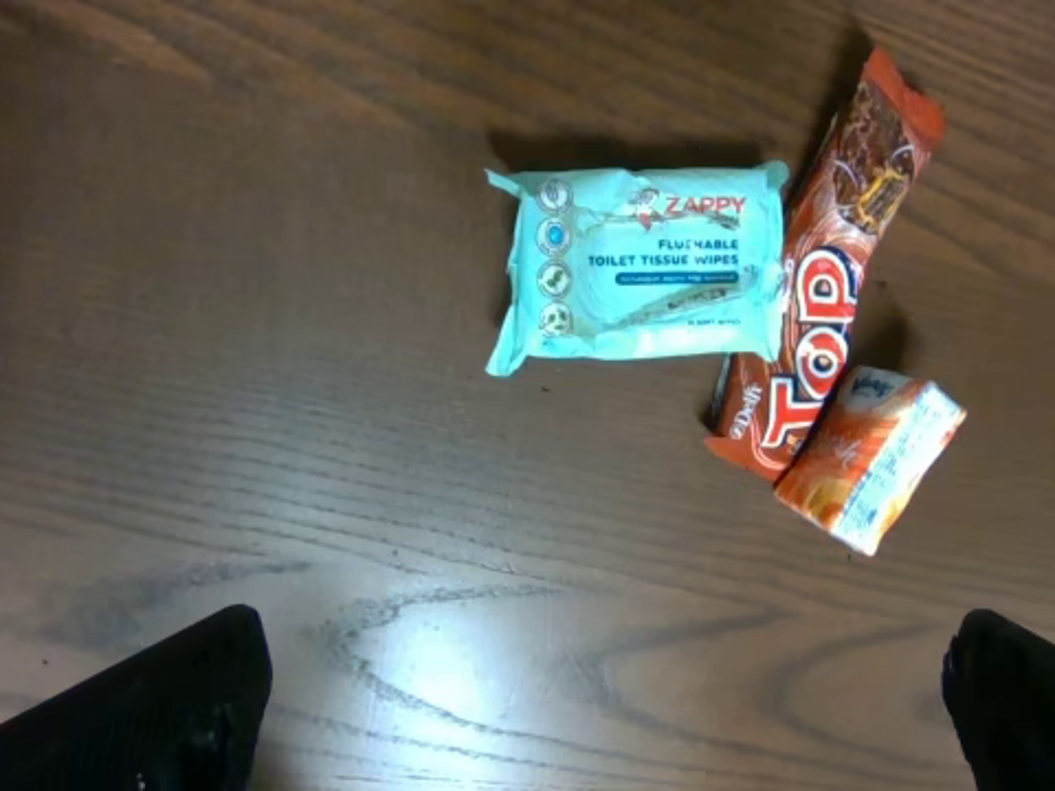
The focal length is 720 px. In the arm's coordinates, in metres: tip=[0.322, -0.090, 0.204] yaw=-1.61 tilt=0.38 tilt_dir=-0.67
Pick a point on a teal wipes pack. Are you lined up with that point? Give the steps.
Teal wipes pack: pixel (649, 249)
Spot straight below the gripper: (484, 404)
Error right in the picture ≈ 0.061 m
Error up in the picture ≈ 0.063 m
Picture right, in the arm's axes = (cos(yaw), sin(yaw)) = (cos(-1.61), sin(-1.61)) = (-0.039, -0.999)
Picture up, in the arm's axes = (-sin(yaw), cos(yaw)) = (0.999, -0.039)
Move = error right * picture right + error up * picture up = 0.061 * (-0.039, -0.999) + 0.063 * (0.999, -0.039) = (0.061, -0.063) m
New position = tip + move = (0.322, -0.090) + (0.061, -0.063) = (0.383, -0.153) m
Distance to move = sqrt(0.061^2 + (-0.063)^2) = 0.088 m
Lined up (within 0.02 m)? 0.088 >= 0.02, so no
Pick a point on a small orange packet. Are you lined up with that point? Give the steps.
Small orange packet: pixel (893, 418)
Spot straight below the gripper: (484, 404)
Error right in the picture ≈ 0.157 m
Error up in the picture ≈ -0.002 m
Picture right, in the arm's axes = (cos(yaw), sin(yaw)) = (cos(-1.61), sin(-1.61)) = (-0.039, -0.999)
Picture up, in the arm's axes = (-sin(yaw), cos(yaw)) = (0.999, -0.039)
Move = error right * picture right + error up * picture up = 0.157 * (-0.039, -0.999) + (-0.002) * (0.999, -0.039) = (-0.008, -0.157) m
New position = tip + move = (0.322, -0.090) + (-0.008, -0.157) = (0.314, -0.247) m
Distance to move = sqrt((-0.008)^2 + (-0.157)^2) = 0.157 m
Lined up (within 0.02 m)? 0.157 >= 0.02, so no
